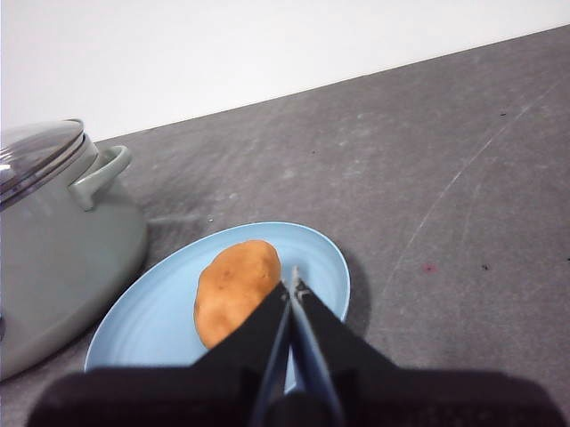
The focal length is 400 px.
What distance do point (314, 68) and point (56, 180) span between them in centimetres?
55.1

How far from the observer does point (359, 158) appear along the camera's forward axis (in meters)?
0.475

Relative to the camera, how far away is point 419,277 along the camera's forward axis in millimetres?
292

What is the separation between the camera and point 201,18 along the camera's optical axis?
74.9 centimetres

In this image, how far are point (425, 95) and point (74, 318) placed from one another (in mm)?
505

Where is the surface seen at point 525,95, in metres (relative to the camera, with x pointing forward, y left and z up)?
(0.475, -0.274, 0.138)

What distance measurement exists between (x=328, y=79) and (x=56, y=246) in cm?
58.4

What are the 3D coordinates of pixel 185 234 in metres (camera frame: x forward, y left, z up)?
(0.452, 0.120, -0.025)

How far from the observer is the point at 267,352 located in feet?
0.275

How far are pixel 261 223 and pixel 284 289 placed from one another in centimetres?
25.4

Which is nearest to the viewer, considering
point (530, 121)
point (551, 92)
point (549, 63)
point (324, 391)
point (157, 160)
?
point (324, 391)

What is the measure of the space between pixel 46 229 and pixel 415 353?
0.276 metres

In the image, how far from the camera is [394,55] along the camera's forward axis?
70.6cm

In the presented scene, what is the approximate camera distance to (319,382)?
8.4 cm

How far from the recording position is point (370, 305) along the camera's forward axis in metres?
0.285

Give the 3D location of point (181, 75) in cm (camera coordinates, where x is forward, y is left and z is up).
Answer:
(82.3, 22.6, 28.1)

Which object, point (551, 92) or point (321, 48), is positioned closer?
point (551, 92)

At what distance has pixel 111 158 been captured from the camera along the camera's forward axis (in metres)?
0.373

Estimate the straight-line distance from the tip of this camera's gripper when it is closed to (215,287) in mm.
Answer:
140

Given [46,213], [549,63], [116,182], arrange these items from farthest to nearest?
[549,63] → [116,182] → [46,213]

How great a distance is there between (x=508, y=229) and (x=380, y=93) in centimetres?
38.5

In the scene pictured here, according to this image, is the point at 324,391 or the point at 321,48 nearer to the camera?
the point at 324,391

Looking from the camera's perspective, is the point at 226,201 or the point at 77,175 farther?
the point at 226,201

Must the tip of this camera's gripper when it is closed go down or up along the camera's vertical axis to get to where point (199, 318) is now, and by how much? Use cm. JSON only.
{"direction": "down", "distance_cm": 4.2}

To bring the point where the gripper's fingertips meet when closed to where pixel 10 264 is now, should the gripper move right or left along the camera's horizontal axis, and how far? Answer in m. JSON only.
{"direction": "left", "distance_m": 0.200}

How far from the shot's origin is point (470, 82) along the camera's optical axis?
0.557 meters

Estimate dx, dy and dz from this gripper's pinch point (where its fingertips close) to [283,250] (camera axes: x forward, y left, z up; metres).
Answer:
(0.221, 0.007, -0.008)
